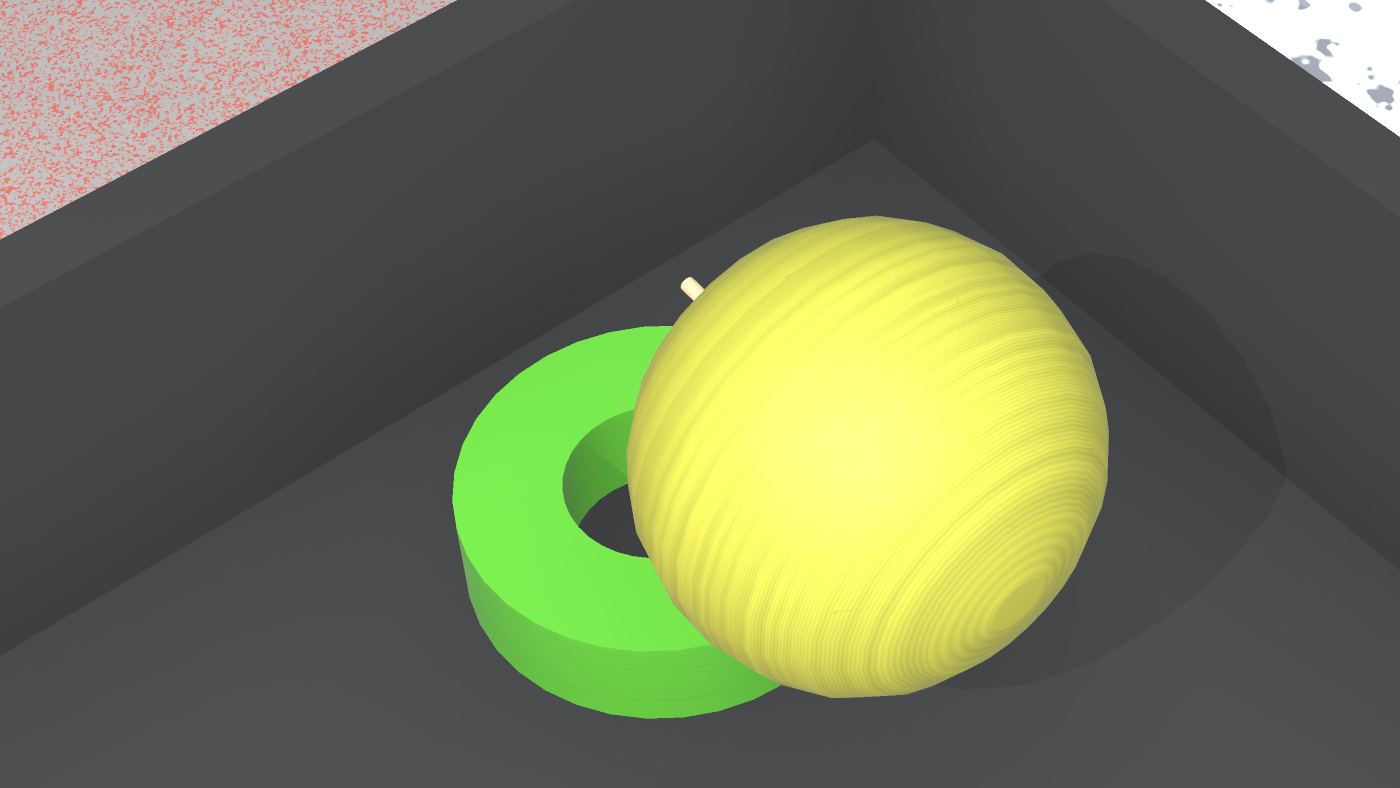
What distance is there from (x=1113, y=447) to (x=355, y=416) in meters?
0.132

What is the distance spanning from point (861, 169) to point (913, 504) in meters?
0.160

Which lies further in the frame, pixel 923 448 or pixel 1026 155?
pixel 1026 155

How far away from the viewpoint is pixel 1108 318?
463 mm

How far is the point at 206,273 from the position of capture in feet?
1.331

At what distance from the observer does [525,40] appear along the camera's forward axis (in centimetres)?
42.0

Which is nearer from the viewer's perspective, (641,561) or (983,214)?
(641,561)

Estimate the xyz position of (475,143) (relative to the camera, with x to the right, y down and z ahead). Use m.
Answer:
(-0.037, -0.042, 0.427)

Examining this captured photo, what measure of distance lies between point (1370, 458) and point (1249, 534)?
2.6 cm

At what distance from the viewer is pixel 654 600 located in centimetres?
40.8

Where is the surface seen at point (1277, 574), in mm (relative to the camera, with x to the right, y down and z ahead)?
(96, 30, 429)

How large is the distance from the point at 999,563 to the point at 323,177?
12.9cm

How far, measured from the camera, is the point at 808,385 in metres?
0.348

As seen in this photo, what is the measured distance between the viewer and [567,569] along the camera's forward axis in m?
0.413

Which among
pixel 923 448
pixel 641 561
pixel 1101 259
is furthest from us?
pixel 1101 259

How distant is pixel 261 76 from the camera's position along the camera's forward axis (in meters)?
1.468

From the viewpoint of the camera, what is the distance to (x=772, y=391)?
13.76 inches

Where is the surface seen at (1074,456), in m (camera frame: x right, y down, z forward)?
(0.052, 0.009, 0.358)

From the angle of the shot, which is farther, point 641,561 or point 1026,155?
point 1026,155

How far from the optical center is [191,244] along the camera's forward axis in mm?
400

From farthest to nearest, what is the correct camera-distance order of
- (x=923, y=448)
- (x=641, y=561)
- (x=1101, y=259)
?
(x=1101, y=259)
(x=641, y=561)
(x=923, y=448)

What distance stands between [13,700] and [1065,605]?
174mm

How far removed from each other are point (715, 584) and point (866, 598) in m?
0.022
